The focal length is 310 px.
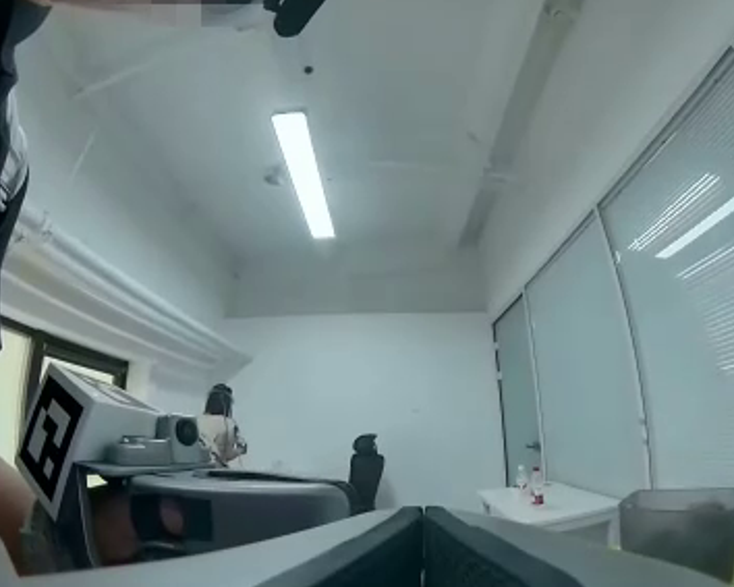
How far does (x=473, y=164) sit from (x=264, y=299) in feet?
8.737

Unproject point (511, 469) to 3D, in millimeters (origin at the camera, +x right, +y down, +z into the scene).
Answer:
(1377, 1696, 2527)

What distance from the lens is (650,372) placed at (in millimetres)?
1038

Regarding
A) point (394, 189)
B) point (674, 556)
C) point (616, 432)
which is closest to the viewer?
point (674, 556)

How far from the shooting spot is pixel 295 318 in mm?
3587

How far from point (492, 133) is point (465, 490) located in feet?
10.739

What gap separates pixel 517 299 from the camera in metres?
2.701

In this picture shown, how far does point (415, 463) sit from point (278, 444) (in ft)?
4.667

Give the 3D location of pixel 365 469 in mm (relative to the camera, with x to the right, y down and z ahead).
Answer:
(-45, 1478, 2407)

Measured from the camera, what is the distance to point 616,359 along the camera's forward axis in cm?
127.3

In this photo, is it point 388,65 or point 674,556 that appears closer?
point 674,556

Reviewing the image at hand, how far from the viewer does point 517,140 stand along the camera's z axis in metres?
2.516

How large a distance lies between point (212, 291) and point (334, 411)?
1891 mm

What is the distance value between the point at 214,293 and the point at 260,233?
0.838 m

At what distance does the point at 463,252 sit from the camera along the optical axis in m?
3.837

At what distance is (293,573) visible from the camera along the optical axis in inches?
2.32

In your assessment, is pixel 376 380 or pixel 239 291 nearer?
pixel 376 380

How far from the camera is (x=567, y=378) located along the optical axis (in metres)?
1.741

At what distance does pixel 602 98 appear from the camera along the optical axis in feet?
4.488

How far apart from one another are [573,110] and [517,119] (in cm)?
70.4

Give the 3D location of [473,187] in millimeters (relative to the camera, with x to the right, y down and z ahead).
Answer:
(957, -1007, 2805)

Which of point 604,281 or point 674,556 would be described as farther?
point 604,281

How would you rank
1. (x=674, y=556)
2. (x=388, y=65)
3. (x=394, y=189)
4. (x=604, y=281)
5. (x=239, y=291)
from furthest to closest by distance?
(x=239, y=291)
(x=394, y=189)
(x=388, y=65)
(x=604, y=281)
(x=674, y=556)
